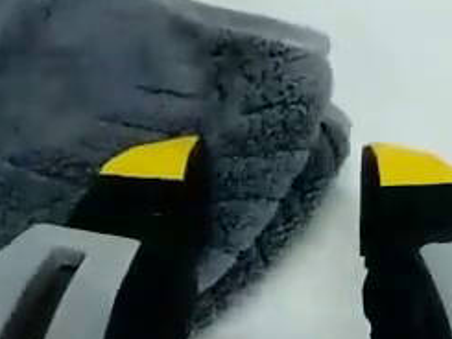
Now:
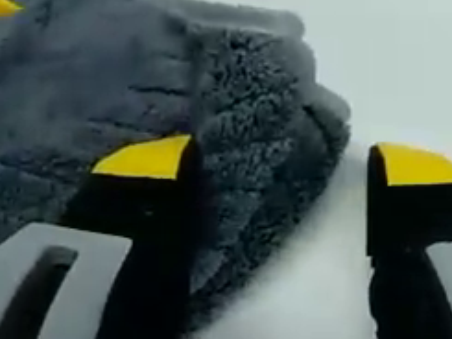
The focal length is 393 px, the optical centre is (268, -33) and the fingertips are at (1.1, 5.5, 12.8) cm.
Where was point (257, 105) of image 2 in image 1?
[287, 113]
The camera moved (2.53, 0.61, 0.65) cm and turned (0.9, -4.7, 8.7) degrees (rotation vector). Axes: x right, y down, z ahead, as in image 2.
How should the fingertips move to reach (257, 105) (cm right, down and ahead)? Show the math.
In image 1: (287, 113)
Lens distortion: small
With the camera's turn undone = (287, 113) rotated by (-0.9, 4.7, -8.7) degrees = (342, 114)
Parallax in x = 342 - 257 = 85 px
Pixels from centre = 342 - 268 = 74 px
Depth = (focal length * move right - pixels from centre * move ahead) / parallax = (393 * 2.53 - 74 * 0.65) / 85 = (994.29 - 48.1) / 85 = 946.19 / 85 = 11.1 cm
Right of the camera: about -0.3 cm
Down from the camera: about 4.1 cm
Offset = (right, down, depth) - fingertips = (-0.3, 4.1, 11.1) - (1.1, 5.5, 12.8) = (-1.4, -1.4, -1.7) cm
Between the fingers? maybe
